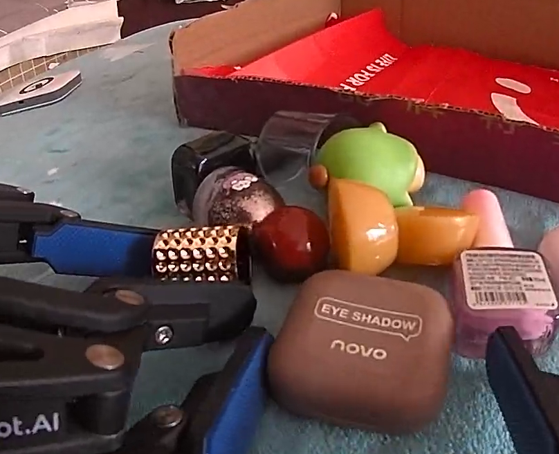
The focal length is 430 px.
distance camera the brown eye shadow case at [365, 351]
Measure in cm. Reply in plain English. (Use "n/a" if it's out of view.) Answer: Measured from the camera, the brown eye shadow case at [365, 351] is 10.3 centimetres away.
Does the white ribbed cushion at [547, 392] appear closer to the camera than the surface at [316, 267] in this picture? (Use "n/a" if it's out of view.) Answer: n/a
